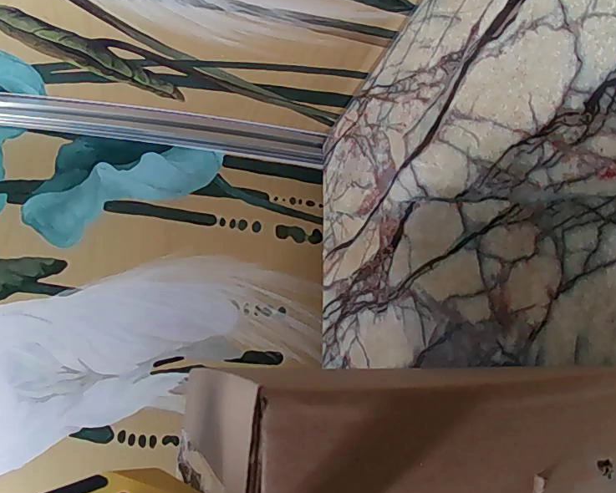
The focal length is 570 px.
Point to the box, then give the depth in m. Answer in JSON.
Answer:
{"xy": [454, 459], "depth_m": 0.154}

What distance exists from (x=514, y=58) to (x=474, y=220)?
11.0 cm

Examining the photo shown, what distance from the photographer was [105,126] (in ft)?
2.293

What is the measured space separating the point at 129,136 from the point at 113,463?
420 millimetres

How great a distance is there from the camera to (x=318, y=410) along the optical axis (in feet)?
0.465

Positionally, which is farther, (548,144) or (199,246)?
(199,246)

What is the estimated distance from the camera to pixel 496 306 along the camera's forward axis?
32.7 centimetres

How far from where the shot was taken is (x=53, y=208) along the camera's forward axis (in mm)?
661

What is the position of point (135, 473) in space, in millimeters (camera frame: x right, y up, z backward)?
(-69, -93, -207)

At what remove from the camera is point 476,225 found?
35.8cm

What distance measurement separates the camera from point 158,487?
19.6 centimetres

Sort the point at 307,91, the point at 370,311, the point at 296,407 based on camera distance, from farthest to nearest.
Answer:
the point at 307,91
the point at 370,311
the point at 296,407

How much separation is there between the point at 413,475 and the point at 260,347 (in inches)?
21.68

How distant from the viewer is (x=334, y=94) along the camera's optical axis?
0.673 metres

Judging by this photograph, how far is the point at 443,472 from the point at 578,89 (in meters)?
0.216

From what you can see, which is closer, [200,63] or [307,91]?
[200,63]

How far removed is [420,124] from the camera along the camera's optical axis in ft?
1.477

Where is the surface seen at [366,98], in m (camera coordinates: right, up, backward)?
(0.062, 0.155, -0.576)
